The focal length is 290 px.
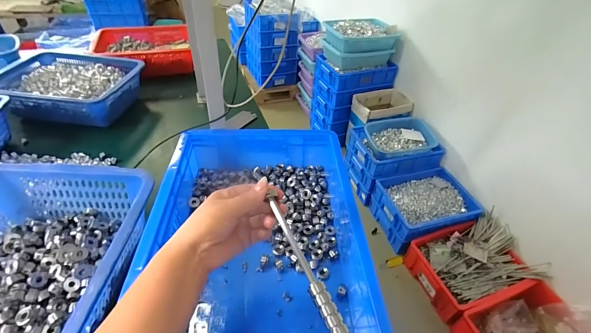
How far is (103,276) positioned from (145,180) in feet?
0.53

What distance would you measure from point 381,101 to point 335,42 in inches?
18.75

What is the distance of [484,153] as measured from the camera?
150.5 cm

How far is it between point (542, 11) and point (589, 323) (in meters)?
1.16

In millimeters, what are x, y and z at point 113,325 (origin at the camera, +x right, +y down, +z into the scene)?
(-161, 141, 264)

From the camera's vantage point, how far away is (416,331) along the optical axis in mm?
1222

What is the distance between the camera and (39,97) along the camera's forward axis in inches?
27.35

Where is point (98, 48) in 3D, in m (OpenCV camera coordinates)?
(-0.620, -0.372, 0.931)

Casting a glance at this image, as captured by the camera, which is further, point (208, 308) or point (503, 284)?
point (503, 284)

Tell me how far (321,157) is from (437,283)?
0.87 metres

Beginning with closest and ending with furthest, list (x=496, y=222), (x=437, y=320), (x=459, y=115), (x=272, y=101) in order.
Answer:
(x=437, y=320) < (x=496, y=222) < (x=459, y=115) < (x=272, y=101)

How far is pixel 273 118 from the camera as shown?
258.7 cm

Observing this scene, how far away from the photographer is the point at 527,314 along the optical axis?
1.18 metres

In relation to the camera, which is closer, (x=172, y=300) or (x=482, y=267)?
(x=172, y=300)

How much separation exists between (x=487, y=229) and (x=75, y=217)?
1538 millimetres

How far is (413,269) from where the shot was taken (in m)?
1.30

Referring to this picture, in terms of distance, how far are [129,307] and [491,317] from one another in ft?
4.54

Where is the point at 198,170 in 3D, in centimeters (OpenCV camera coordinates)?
(-20.5, 0.8, 62.5)

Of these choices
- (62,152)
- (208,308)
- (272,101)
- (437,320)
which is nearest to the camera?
(208,308)

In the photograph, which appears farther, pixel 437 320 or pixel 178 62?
pixel 437 320

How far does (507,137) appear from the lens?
1323mm

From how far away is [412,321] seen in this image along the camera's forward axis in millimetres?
1243

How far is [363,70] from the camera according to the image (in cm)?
167.6
